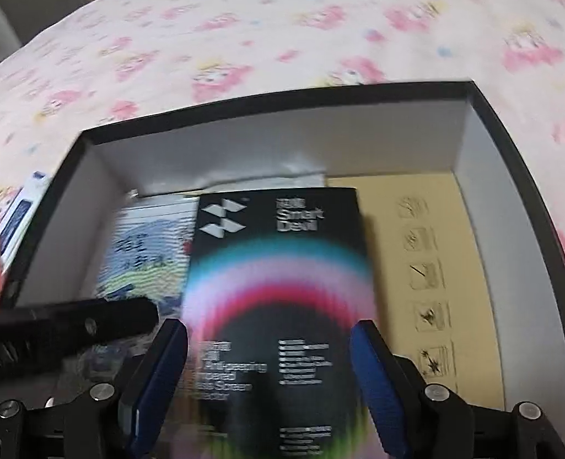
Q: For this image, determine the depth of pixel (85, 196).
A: Approximately 24 centimetres
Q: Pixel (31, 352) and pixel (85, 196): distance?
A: Approximately 20 centimetres
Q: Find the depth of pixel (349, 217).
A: Approximately 20 centimetres
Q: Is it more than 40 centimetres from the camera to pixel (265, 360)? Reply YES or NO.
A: NO
